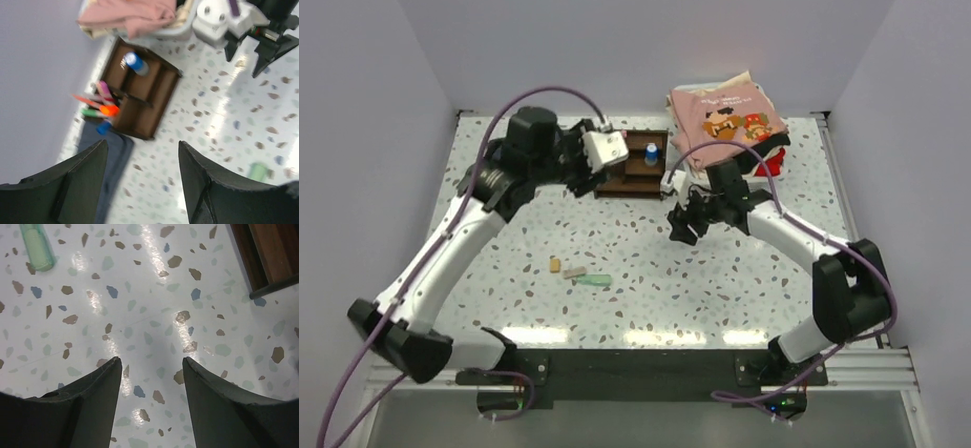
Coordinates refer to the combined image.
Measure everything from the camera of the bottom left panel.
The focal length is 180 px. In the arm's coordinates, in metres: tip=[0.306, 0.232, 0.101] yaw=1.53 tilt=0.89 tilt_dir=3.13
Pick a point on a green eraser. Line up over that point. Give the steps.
Green eraser: at (38, 244)
Going straight down, the gripper lands at: (154, 353)
Error right in the picture ~ -0.147 m
Error up in the picture ~ 0.137 m
Picture right, in the arm's axes = (cos(yaw), sin(yaw)) = (cos(1.53), sin(1.53)) = (0.041, 0.999)
Picture up, in the arm's axes = (-sin(yaw), cos(yaw)) = (-0.999, 0.041)
Move = error right * picture right + error up * picture up = -0.147 * (0.041, 0.999) + 0.137 * (-0.999, 0.041) = (-0.143, -0.141) m
New position = tip + move = (0.306, 0.232) + (-0.143, -0.141) = (0.163, 0.091) m
Length of the move = sqrt((-0.143)**2 + (-0.141)**2) = 0.201 m
Lined up before moving (within 0.02 m)? 0.201 >= 0.02, so no
